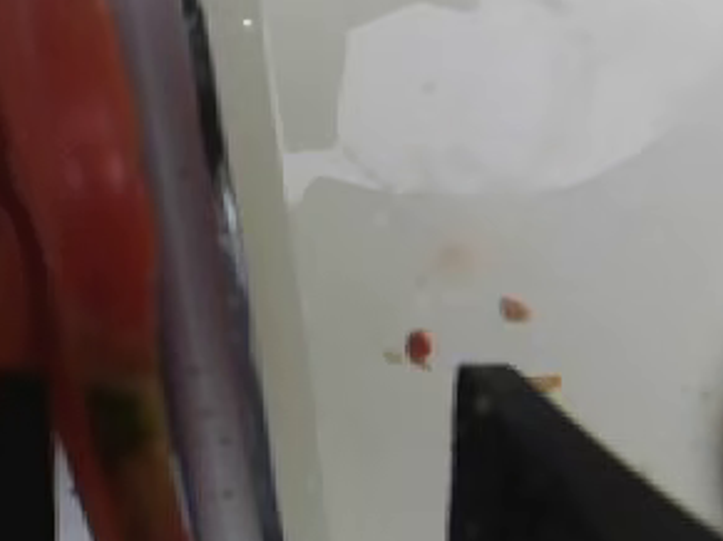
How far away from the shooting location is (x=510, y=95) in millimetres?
169

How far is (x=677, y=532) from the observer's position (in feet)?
0.29

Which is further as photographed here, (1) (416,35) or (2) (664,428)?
(2) (664,428)

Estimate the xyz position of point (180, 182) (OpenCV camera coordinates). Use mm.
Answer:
(-25, -12, 165)

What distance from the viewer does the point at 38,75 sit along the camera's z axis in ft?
0.35

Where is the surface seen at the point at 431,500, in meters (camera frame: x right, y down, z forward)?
(0.011, 0.036, 0.198)

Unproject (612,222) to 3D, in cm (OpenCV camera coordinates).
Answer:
(3.6, -0.7, 18.1)

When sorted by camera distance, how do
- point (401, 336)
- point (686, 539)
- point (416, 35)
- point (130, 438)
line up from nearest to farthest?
point (686, 539)
point (130, 438)
point (416, 35)
point (401, 336)

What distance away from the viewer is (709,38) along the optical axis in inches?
6.72

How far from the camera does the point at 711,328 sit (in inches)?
7.57

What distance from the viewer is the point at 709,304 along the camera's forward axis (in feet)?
0.62

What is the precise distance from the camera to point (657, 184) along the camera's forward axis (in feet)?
0.59

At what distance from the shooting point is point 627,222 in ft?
0.59

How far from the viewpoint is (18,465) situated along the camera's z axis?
0.10m

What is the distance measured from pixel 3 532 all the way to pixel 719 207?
0.12 m

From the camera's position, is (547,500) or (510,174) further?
(510,174)

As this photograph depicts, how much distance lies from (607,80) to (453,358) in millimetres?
47

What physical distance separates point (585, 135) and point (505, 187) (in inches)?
0.52

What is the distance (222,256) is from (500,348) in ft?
0.15

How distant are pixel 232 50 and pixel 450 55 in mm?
30

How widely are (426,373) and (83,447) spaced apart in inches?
3.05

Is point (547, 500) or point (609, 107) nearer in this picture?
point (547, 500)

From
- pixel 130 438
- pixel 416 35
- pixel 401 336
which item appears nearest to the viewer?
pixel 130 438
